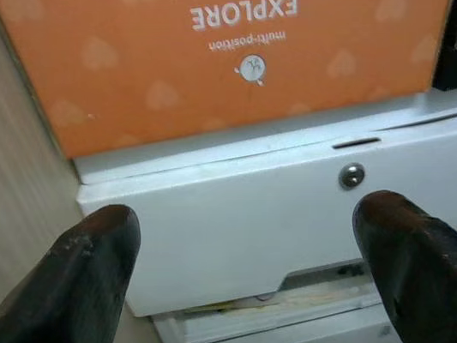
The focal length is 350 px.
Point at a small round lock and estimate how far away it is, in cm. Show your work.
Pixel: (351, 176)
Edges: (339, 181), (364, 172)
Apparent size = √((364 − 339)² + (181 − 172)²) = 27 px
Physical size ≈ 2.0 cm
Distance from the camera = focal length × physical size ÷ apparent size = 350 × 2.0 ÷ 27 = 25.9 cm
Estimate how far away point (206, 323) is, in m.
0.43
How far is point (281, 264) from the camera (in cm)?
31.4
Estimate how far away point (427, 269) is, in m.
0.07
